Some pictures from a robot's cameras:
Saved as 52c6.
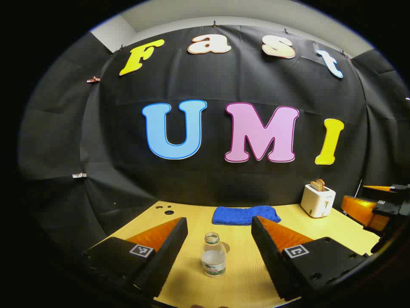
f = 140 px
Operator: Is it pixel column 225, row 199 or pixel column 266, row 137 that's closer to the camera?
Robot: pixel column 266, row 137
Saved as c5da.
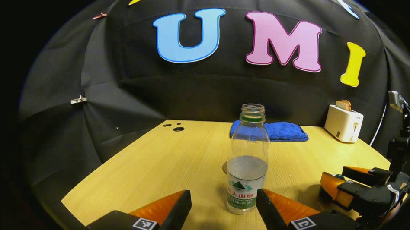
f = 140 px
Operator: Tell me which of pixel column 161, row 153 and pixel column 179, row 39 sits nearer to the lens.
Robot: pixel column 161, row 153
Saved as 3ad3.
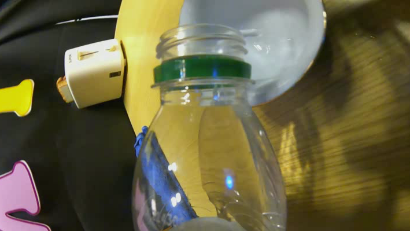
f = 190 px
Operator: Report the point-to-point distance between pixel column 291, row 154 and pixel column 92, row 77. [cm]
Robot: 46.6 centimeters
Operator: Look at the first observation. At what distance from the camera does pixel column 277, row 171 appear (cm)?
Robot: 62.8 centimeters
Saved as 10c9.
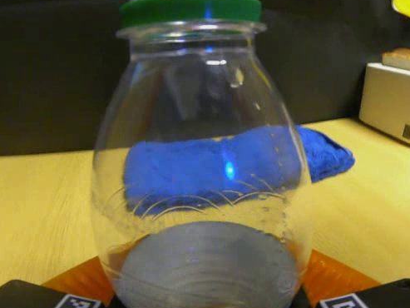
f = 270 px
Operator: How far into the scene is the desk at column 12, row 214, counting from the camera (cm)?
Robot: 32.5 centimeters
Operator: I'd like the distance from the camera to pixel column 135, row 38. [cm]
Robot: 7.5 centimeters
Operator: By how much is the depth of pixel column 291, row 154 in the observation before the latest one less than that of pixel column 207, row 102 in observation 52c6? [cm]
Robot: 48.2 centimeters
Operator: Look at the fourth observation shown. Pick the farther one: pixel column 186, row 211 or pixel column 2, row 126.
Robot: pixel column 2, row 126
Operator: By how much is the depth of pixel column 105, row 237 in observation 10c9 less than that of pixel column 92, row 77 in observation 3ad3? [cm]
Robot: 31.9 centimeters
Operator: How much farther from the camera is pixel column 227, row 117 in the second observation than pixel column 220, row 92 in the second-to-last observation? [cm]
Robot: 61.8 centimeters
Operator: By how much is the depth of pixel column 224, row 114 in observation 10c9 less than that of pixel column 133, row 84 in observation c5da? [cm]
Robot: 60.8 centimeters
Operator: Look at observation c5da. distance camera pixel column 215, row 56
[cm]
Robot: 55.1 centimeters
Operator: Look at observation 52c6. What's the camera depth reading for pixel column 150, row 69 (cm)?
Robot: 60.8 centimeters
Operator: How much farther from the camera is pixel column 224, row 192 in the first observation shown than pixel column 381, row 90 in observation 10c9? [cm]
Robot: 21.0 centimeters
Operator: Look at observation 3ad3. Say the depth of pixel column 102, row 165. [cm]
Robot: 43.7 centimeters
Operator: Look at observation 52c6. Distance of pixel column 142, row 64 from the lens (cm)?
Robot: 60.8 centimeters
